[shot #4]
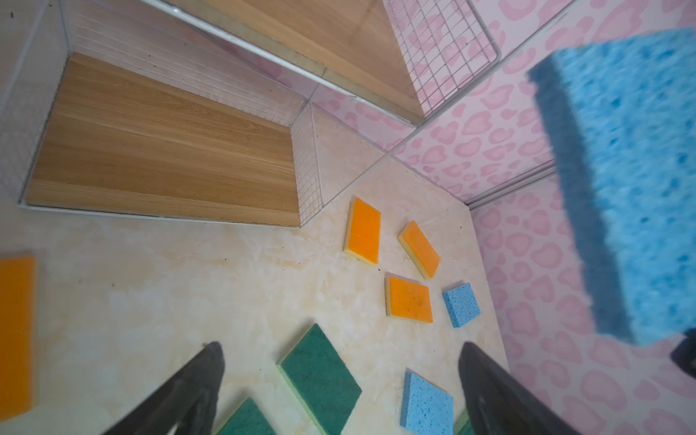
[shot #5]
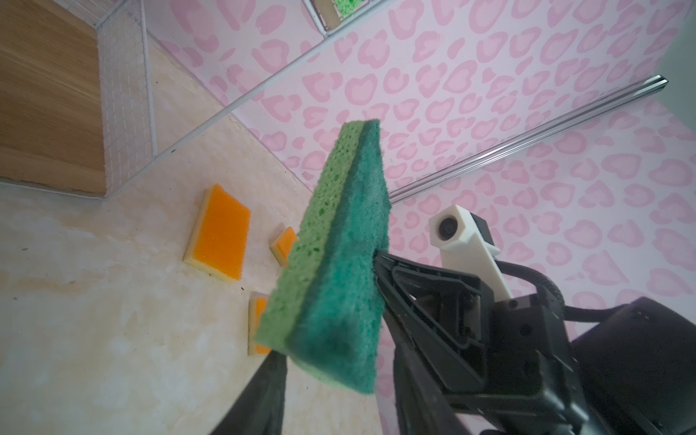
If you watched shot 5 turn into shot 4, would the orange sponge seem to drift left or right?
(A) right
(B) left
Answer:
(A) right
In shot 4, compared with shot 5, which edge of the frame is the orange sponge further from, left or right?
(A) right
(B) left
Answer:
(B) left
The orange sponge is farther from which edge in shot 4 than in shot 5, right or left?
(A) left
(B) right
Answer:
(A) left
